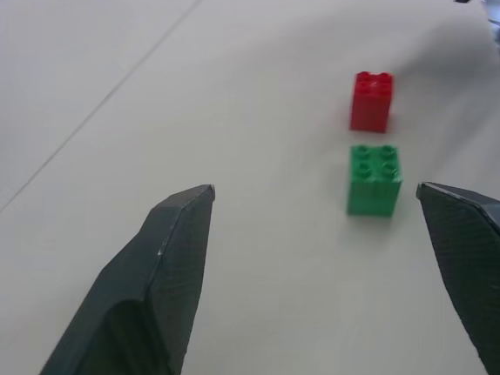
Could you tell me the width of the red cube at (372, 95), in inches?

Maybe 1.1in.

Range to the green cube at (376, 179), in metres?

0.214m or so.

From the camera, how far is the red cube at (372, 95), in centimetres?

The red cube at (372, 95) sits about 27.4cm away.

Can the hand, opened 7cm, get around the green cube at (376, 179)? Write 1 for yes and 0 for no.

1

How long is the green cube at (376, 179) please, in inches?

Probably 1.8in.

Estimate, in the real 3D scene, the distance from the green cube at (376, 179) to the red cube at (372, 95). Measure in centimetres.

I'd say 9.0cm.

